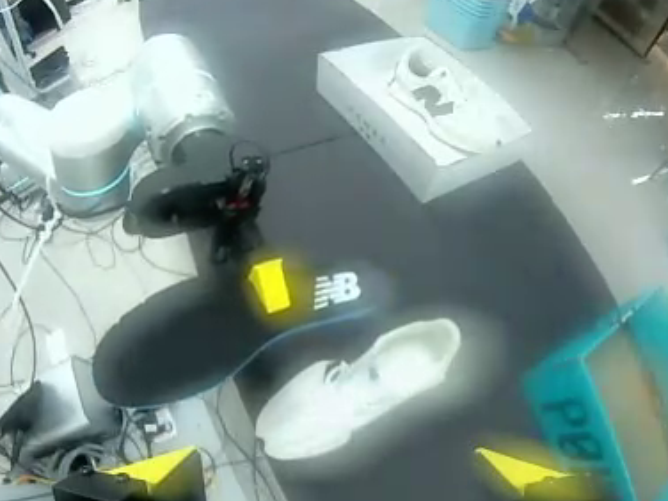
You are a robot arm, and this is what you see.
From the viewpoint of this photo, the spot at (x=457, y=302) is 22.7 inches away.
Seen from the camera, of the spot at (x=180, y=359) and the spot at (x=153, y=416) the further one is the spot at (x=153, y=416).
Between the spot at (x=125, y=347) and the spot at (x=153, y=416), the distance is 38.0 inches.
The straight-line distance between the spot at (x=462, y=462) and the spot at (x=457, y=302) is 9.9 inches.
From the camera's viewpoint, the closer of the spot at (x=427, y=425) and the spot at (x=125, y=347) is the spot at (x=125, y=347).
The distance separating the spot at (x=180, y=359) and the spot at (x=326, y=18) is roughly 42.9 inches.
